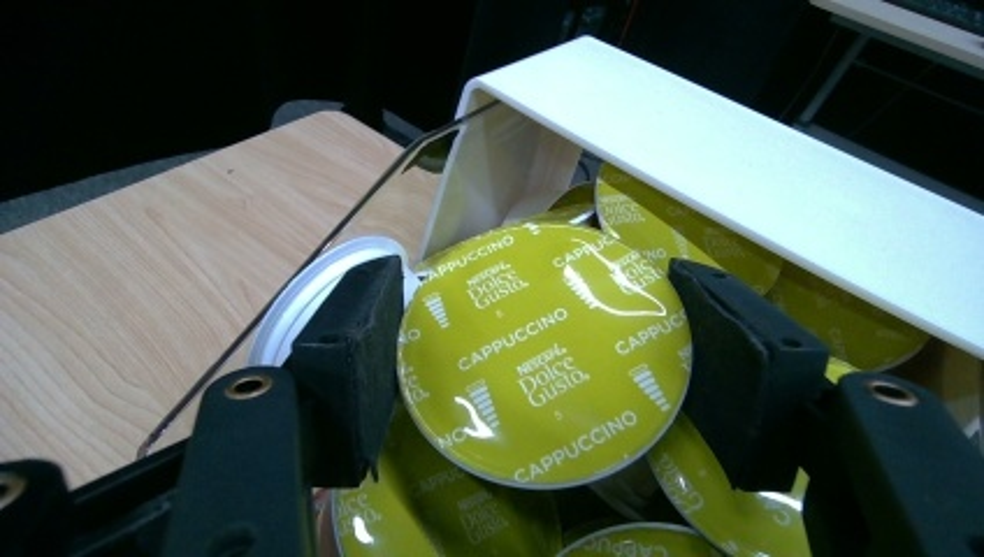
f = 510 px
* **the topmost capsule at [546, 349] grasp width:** 5 cm
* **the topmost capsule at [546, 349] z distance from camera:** 9 cm
